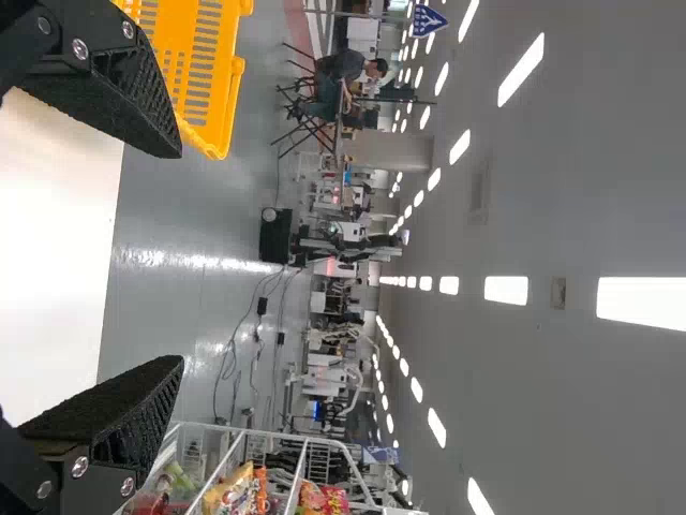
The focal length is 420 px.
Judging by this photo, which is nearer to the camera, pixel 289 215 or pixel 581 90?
pixel 581 90

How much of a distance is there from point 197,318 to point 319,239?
1970mm

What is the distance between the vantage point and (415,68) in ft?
33.410

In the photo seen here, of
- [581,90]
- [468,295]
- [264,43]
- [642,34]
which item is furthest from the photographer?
[468,295]

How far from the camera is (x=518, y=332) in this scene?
4.134 meters

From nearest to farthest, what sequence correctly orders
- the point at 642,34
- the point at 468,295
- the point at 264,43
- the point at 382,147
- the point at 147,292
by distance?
the point at 147,292, the point at 642,34, the point at 264,43, the point at 468,295, the point at 382,147

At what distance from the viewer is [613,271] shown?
2.695 metres

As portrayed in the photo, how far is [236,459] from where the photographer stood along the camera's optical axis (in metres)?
1.741

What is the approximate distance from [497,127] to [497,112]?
0.211 m

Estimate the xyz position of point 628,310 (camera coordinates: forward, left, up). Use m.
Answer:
(2.472, -1.658, -0.329)

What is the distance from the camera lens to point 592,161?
10.079ft

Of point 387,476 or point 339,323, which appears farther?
point 339,323

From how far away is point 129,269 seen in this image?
6.563 ft

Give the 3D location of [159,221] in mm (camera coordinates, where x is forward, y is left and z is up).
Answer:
(2250, 1007, 179)

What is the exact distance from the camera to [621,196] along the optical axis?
268.7cm

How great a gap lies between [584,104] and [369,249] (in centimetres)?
239.8

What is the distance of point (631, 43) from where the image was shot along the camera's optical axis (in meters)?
2.707

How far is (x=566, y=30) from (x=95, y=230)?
4.248m

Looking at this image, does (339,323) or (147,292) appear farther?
(339,323)

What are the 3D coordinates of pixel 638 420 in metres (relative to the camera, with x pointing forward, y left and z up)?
(2.355, -1.635, -0.931)

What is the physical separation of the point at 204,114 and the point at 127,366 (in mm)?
1932

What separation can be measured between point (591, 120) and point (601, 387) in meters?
1.917

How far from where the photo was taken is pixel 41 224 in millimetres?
489
